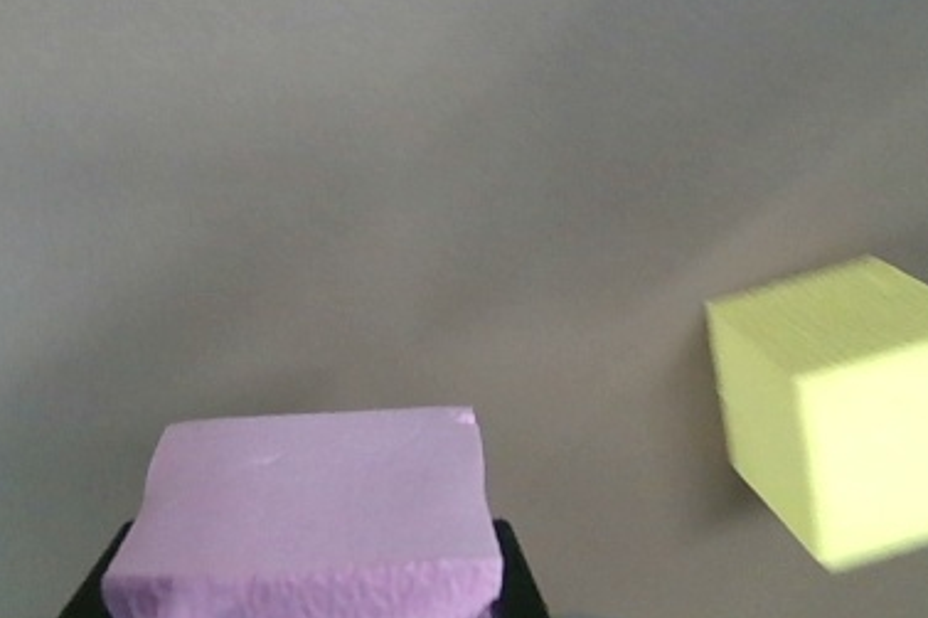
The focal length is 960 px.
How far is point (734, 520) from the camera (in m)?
0.336
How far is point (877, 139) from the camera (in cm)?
30.8
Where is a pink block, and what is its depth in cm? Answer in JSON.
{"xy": [301, 587], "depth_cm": 13.5}
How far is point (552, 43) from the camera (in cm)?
29.1
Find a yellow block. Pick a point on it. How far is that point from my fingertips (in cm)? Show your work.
Where the fingertips would meet: at (317, 557), depth ≈ 16.4 cm
Yellow block: at (862, 380), depth ≈ 26.2 cm
Forward = object depth - fingertip depth = 26.2 - 16.4 = 9.8 cm
Right of the fingertips ≈ 14.4 cm
Down from the fingertips ≈ -1.3 cm
Distance = sqrt(forward^2 + right^2 + down^2) = sqrt(9.8^2 + 14.4^2 + (-1.3)^2) = 17.5 cm
